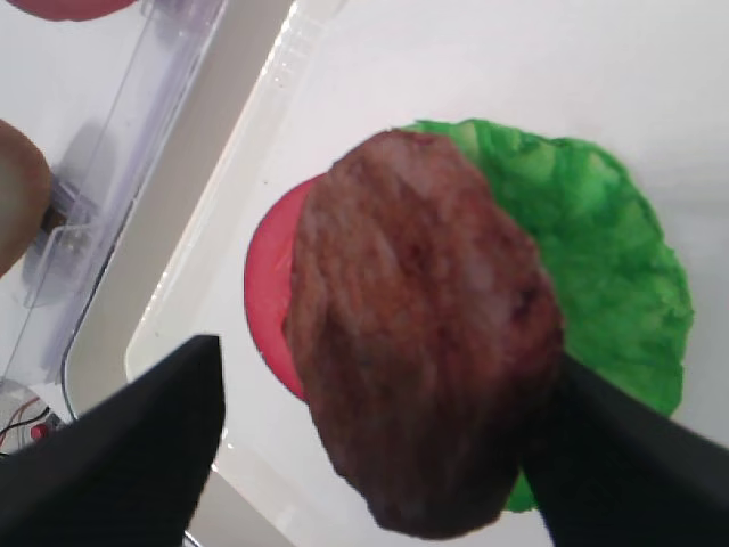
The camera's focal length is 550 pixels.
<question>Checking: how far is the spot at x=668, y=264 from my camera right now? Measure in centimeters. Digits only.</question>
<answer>14.8</answer>
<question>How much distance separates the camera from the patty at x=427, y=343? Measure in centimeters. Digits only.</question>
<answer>9.7</answer>
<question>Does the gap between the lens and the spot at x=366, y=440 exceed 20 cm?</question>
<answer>No</answer>
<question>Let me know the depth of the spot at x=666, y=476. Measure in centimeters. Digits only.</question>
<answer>6.7</answer>
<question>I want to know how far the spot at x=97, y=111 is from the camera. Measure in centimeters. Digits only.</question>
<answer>24.9</answer>
